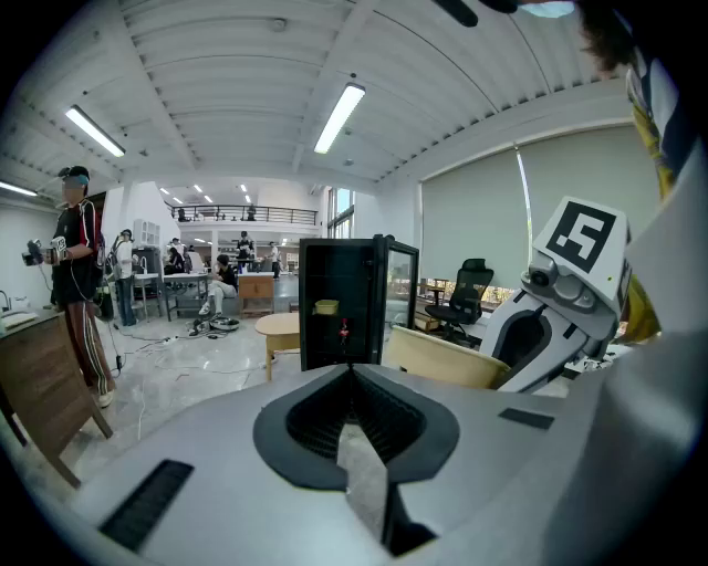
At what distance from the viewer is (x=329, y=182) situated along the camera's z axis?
10.133 ft

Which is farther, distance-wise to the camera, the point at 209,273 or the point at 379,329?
the point at 209,273

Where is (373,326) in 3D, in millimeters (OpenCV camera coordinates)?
(86, 188, 706)

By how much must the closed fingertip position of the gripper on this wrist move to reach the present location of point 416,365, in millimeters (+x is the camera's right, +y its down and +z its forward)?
(63, 39, 60)

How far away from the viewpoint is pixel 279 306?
2.967 metres

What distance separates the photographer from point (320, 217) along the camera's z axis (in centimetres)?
459.0

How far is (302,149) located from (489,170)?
2.637 meters

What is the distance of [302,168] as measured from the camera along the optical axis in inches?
110.61

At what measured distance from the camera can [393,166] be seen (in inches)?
111.79

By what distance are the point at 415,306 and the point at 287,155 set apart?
10.599 ft

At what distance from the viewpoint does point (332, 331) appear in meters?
1.009

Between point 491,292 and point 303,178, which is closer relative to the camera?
point 491,292

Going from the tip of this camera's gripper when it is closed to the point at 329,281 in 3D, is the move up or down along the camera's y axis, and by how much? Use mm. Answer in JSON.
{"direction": "up", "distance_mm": 65}

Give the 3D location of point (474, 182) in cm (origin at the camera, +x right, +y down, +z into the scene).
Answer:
(165.6, -138.4, 179.9)

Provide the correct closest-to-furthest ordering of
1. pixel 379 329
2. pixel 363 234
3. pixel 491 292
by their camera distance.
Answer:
pixel 379 329 < pixel 491 292 < pixel 363 234

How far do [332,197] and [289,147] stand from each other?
2.541 metres

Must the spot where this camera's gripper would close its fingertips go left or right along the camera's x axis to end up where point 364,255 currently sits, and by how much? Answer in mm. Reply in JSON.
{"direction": "right", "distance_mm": 48}

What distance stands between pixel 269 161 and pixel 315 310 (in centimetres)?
327.2

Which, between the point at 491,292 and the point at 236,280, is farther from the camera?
the point at 236,280

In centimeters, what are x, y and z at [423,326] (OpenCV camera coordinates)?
(98.4, 61.5, 222.0)

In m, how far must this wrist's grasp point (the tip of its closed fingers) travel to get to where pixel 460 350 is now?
0.094

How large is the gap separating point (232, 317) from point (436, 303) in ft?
10.661

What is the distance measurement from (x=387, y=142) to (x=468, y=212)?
5.363ft

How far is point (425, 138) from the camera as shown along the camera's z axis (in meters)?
1.936

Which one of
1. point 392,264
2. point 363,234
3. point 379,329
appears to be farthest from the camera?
point 363,234

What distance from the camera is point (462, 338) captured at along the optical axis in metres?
1.728

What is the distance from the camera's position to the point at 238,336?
1.861 m
